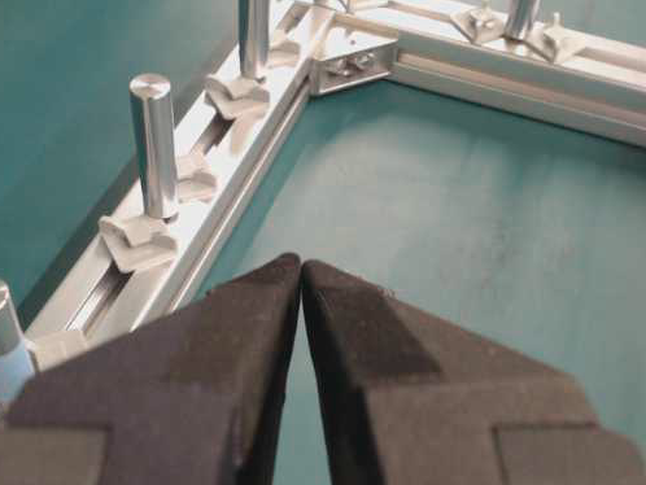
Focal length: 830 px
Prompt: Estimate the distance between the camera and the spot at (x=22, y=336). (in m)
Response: 0.193 m.

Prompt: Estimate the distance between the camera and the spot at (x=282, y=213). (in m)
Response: 0.311 m.

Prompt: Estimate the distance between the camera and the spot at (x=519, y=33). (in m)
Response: 0.344 m.

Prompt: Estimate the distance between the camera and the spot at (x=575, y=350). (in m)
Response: 0.282 m.

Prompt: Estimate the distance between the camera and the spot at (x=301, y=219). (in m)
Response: 0.309 m.

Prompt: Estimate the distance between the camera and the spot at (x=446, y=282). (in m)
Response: 0.296 m.

